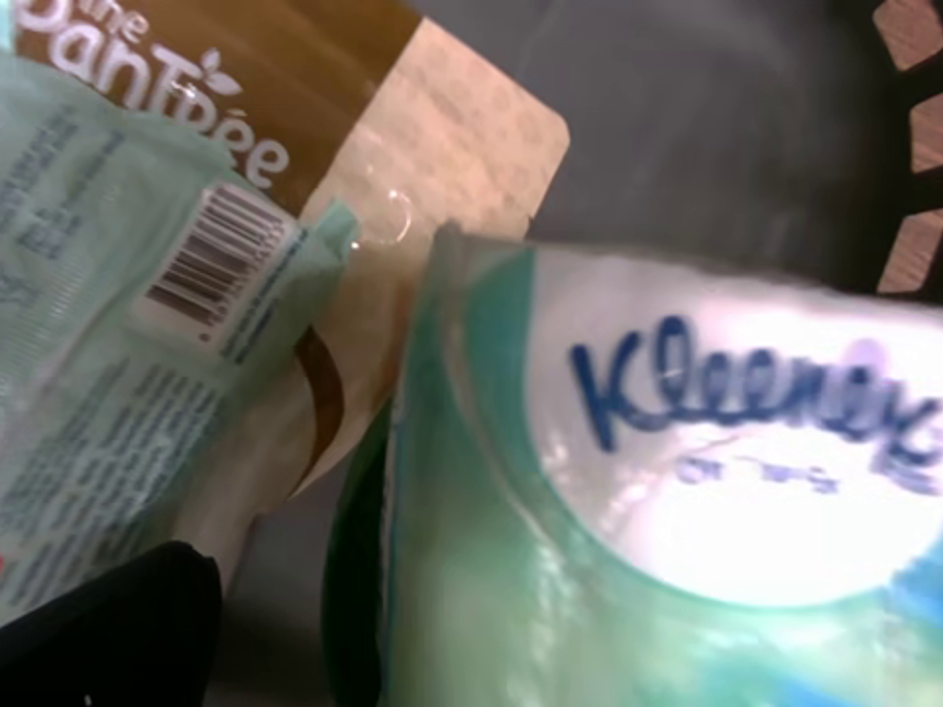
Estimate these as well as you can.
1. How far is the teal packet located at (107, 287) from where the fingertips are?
It's 3.2 inches.
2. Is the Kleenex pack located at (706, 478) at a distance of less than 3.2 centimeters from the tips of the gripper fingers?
no
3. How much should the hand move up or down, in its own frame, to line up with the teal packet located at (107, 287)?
Move the gripper 1.4 inches up.
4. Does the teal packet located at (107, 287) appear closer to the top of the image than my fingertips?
Yes.
